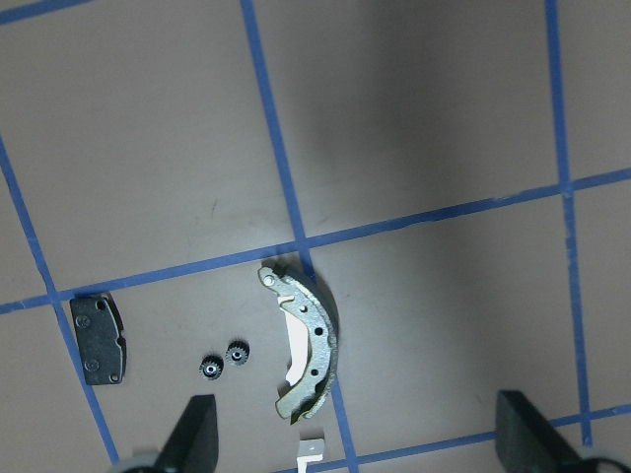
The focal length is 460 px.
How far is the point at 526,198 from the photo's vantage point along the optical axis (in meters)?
0.43

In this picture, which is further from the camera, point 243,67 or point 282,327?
point 282,327

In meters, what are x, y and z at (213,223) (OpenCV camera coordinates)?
(-0.101, -0.015, 0.442)

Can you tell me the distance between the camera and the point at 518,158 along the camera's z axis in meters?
0.42

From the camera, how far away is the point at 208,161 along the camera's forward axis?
0.43 meters

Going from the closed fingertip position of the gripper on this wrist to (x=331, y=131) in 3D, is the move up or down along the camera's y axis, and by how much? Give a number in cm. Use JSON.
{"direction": "up", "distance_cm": 15.6}

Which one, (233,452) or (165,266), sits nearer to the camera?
(165,266)

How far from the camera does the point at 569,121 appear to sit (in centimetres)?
41.6

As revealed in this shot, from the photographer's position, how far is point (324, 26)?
1.322 ft

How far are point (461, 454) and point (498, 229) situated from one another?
248 mm

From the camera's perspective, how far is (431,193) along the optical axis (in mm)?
432

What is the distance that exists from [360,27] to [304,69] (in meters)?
0.06

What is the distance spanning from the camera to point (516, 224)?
43.7cm

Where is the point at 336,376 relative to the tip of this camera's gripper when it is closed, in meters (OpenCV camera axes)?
(0.007, 0.086, 0.313)

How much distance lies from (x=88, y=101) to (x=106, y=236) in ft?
0.41

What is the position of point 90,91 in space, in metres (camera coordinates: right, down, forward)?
(-0.208, -0.135, 0.417)

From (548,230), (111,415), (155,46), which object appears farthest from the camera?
(111,415)

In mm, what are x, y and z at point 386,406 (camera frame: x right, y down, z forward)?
(72, 177, 480)

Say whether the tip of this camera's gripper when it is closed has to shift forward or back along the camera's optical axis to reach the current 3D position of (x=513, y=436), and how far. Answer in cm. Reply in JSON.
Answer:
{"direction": "back", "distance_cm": 2.8}

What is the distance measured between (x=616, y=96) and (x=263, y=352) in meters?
0.41

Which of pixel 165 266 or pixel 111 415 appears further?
pixel 111 415

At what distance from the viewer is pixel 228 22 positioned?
0.40 m

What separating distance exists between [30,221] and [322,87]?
310mm

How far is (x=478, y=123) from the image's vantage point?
0.42 meters

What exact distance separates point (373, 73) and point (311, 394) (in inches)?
12.42

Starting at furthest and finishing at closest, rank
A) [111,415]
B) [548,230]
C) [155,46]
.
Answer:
[111,415]
[548,230]
[155,46]

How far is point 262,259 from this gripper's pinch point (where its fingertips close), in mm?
296
